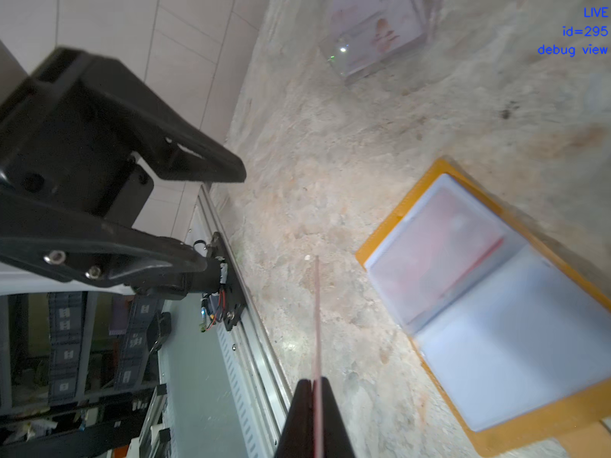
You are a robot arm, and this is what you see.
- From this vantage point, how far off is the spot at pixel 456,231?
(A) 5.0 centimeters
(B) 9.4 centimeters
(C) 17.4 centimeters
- C
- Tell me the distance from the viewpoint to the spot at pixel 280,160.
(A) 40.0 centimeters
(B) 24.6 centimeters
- A
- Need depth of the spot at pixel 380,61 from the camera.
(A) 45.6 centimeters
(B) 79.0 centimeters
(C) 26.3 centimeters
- C
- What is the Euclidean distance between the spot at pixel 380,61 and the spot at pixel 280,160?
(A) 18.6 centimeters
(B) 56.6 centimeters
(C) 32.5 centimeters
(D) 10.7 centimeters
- A
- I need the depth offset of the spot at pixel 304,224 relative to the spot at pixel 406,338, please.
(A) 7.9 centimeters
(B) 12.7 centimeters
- B
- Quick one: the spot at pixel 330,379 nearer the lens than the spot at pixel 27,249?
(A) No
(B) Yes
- A
